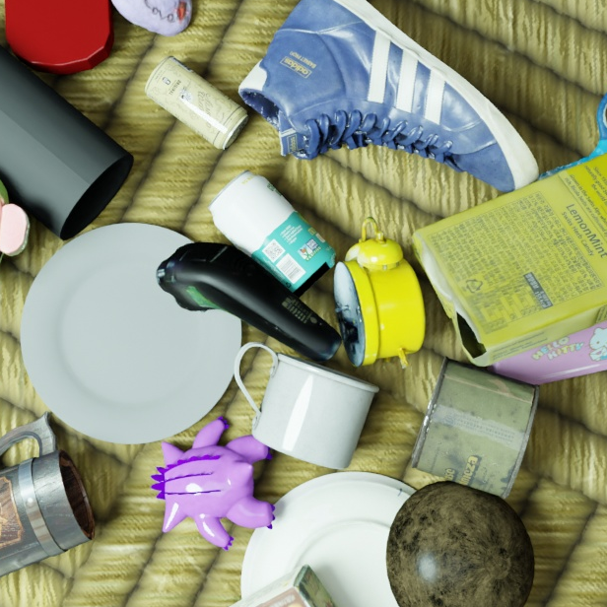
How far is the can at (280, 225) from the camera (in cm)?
71.7
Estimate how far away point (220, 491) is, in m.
0.679
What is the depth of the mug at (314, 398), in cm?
69.4
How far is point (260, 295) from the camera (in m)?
0.668
